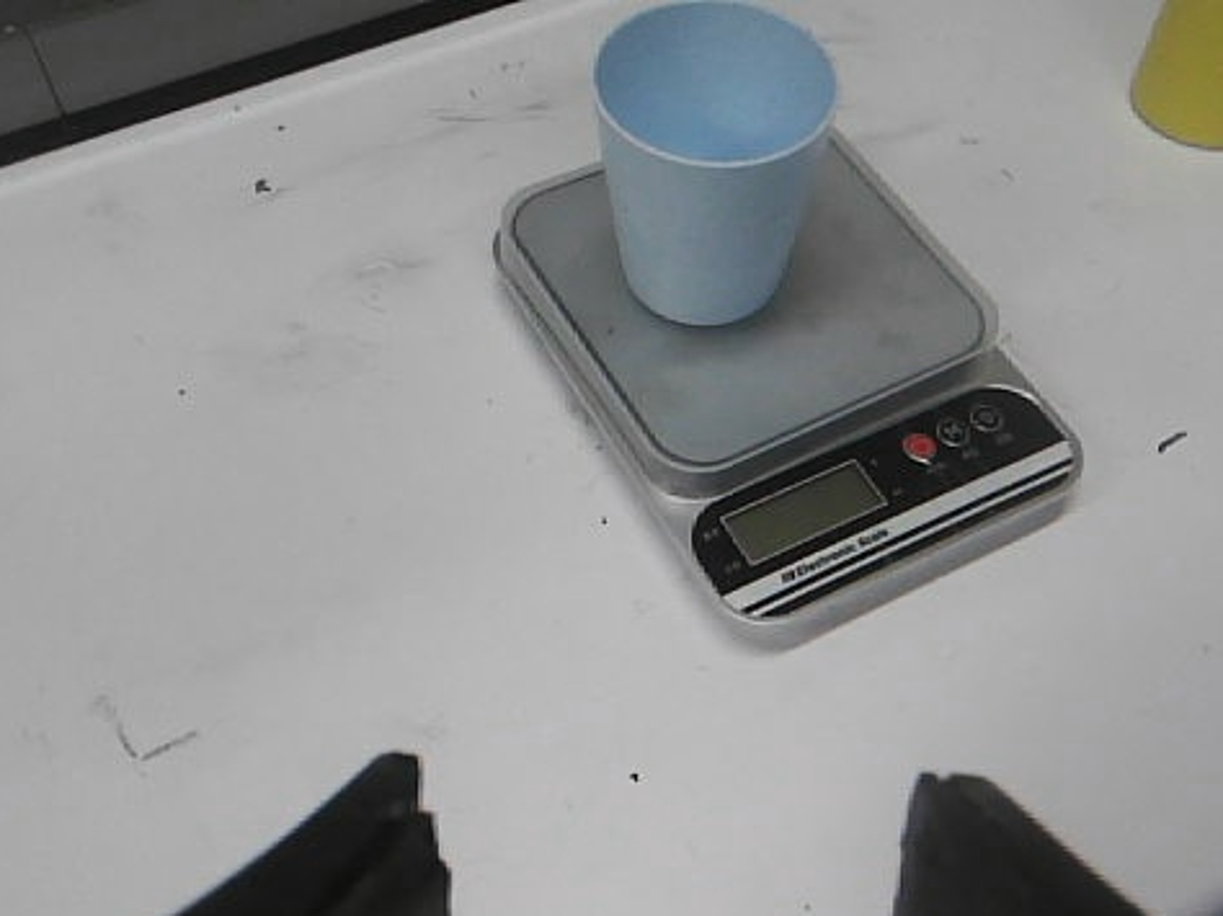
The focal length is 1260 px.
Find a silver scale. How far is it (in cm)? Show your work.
Location: (873, 390)
Endpoints: (616, 461), (944, 254)
Apparent span = sqrt((944 - 616)**2 + (461 - 254)**2) = 388 px
Actual span ~ 14.7 cm
Depth = focal length * actual span / apparent span = 1260 * 14.7 / 388 = 47.7 cm
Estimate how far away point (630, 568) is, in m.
0.435
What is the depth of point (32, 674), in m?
0.404
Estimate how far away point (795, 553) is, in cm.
41.7
